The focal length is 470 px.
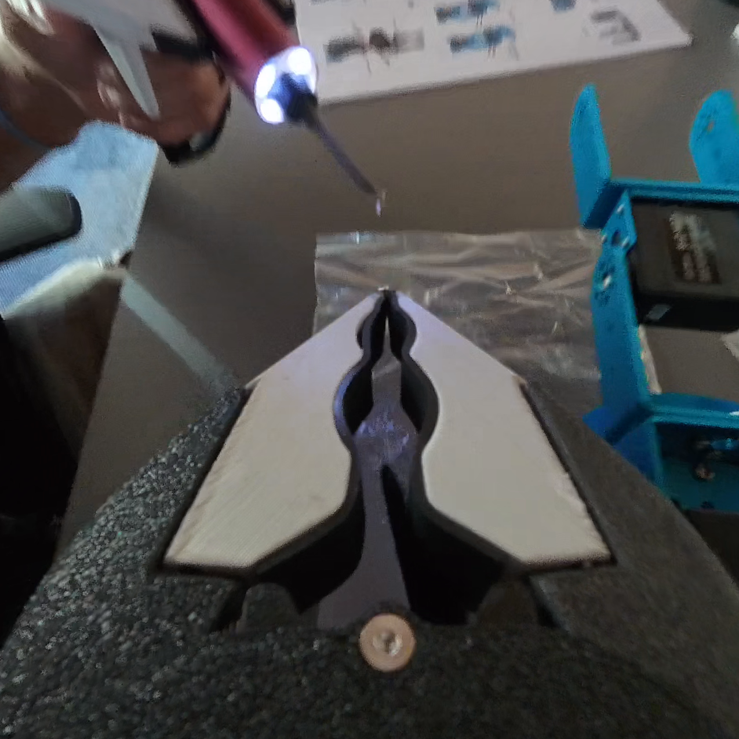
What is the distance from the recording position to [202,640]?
0.055 metres

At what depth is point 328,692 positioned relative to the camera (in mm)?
50

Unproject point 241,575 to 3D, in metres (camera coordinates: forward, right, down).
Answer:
(0.065, -0.017, 0.027)

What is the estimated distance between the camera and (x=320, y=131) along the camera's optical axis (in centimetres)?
12.2

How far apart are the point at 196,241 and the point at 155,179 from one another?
63 millimetres

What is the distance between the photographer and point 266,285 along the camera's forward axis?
0.266 meters

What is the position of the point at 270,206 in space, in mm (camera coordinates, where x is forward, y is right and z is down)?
(289, -61, -104)

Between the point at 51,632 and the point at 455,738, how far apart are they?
49 mm

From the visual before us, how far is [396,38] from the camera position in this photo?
0.346 meters

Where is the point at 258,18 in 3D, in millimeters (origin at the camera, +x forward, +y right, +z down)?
(115, -28, -90)

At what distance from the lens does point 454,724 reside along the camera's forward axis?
47 millimetres

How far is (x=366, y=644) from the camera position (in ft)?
0.177

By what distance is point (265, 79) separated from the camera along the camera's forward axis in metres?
0.115

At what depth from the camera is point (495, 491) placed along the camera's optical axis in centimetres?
7.4

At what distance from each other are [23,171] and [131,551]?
370 millimetres
